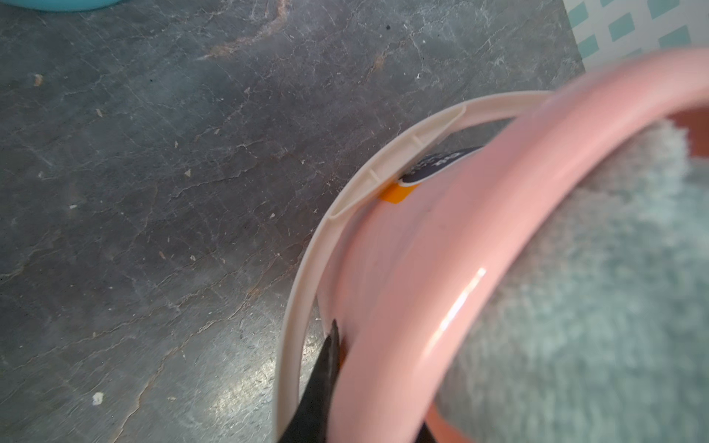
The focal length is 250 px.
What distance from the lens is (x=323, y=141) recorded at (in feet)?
0.846

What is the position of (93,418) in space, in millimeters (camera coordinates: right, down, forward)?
(-190, 137, 178)

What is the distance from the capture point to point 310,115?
0.255 meters

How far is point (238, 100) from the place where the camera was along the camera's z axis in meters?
0.231

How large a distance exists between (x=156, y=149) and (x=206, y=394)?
19.4 centimetres

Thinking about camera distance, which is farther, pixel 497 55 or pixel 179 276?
pixel 497 55

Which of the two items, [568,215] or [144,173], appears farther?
[144,173]

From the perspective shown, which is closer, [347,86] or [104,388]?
[104,388]

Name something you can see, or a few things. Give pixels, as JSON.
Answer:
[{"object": "cream handle", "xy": [306, 268]}, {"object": "pink bucket", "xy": [414, 245]}, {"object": "dark label", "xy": [437, 165]}, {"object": "aqua cloth", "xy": [594, 307]}]

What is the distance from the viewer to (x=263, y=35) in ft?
0.803

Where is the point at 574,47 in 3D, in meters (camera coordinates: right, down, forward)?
(0.407, -0.294, 0.459)

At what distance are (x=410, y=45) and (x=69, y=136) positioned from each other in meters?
0.343

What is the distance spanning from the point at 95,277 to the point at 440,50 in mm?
421

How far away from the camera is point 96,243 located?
7.33 inches

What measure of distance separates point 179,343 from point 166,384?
2.9 cm

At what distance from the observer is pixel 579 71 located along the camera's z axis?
0.457 metres

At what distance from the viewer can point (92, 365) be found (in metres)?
0.180

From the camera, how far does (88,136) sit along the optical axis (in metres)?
0.190
